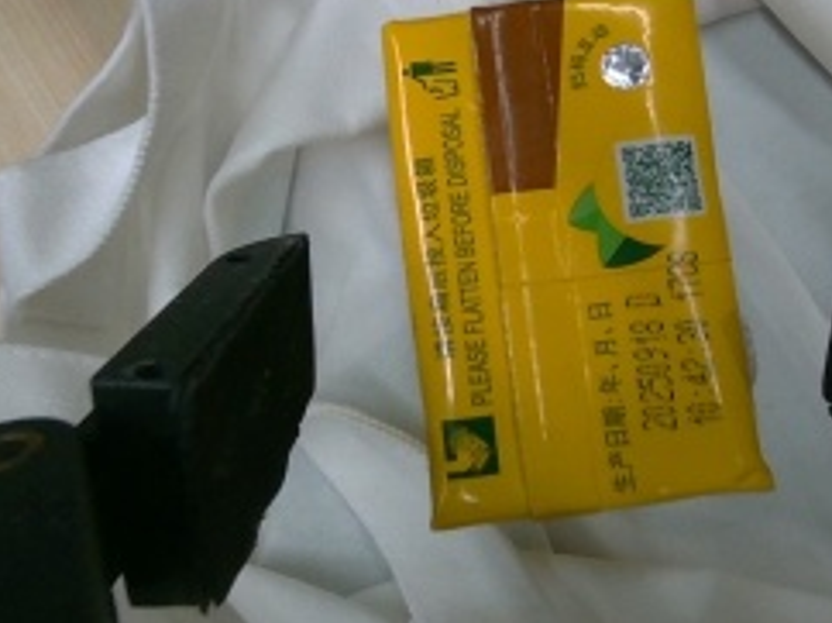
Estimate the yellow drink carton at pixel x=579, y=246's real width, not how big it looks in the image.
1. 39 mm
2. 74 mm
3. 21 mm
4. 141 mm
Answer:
1.
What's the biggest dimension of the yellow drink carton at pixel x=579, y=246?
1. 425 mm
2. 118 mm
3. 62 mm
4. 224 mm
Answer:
3.
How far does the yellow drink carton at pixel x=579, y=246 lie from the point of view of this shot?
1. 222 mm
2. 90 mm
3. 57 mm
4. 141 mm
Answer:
2.
